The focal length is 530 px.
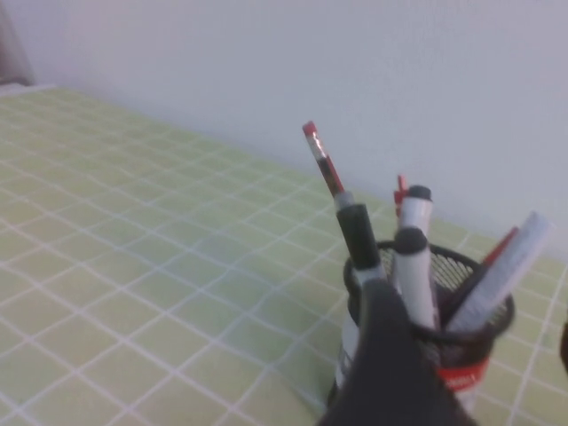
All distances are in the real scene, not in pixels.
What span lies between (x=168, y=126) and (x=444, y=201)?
1.345ft

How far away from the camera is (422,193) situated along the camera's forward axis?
30.6 centimetres

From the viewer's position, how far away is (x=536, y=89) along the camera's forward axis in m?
0.493

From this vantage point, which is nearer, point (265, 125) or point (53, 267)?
point (53, 267)

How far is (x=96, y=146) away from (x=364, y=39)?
361 mm

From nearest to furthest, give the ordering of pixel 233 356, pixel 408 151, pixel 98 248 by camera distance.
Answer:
pixel 233 356 < pixel 98 248 < pixel 408 151

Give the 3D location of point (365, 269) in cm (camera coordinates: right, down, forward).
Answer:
(4.5, 2.6, 27.5)

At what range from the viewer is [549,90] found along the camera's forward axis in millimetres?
487

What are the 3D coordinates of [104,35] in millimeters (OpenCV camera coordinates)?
(-253, -270, 793)

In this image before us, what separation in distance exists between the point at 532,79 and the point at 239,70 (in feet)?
1.130

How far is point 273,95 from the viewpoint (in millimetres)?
668

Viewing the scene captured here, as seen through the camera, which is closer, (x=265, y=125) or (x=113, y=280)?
(x=113, y=280)

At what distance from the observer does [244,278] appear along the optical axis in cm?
46.0

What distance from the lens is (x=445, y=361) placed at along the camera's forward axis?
0.851 feet

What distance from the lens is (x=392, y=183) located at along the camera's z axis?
622 millimetres

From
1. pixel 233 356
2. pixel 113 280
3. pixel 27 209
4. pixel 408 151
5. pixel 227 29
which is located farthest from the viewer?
pixel 227 29

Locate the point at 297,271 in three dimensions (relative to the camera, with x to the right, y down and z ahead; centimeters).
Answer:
(1.9, 4.7, 47.7)

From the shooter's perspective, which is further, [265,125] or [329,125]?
[265,125]

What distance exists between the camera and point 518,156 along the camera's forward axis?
53.2 cm

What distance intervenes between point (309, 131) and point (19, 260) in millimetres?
292

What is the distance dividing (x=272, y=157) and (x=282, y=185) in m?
0.087

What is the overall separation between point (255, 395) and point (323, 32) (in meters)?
0.410

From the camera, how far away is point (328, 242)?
52.6 centimetres
